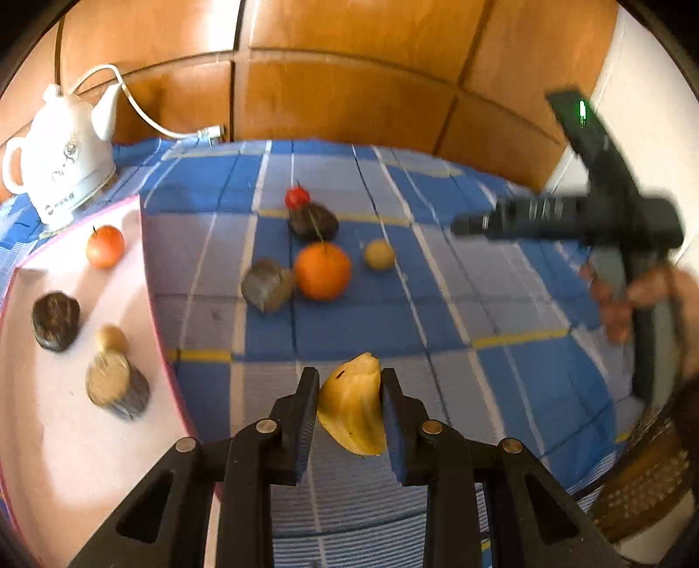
Can you tell how far point (392, 387) is from the camera in mm? Answer: about 100 mm
Point (254, 524) or point (399, 527): which one is farther away from the camera? Answer: point (399, 527)
Say how far point (393, 101) is from point (392, 387). [mm] Answer: about 471 mm
is point (393, 101) further away than 700 mm from cam
Write 1 for yes and 0 for no. Answer: 0
depth of point (223, 180)
[mm] Answer: about 272 mm
What is the distance between point (220, 114) and point (254, 524), measured point to point in mm? Answer: about 498 mm
Please compare point (220, 114) and point (547, 134) and say which is nearer to the camera. Answer: point (220, 114)
What's the straight distance from point (223, 180) over to point (399, 527) in mm? Answer: about 364 mm
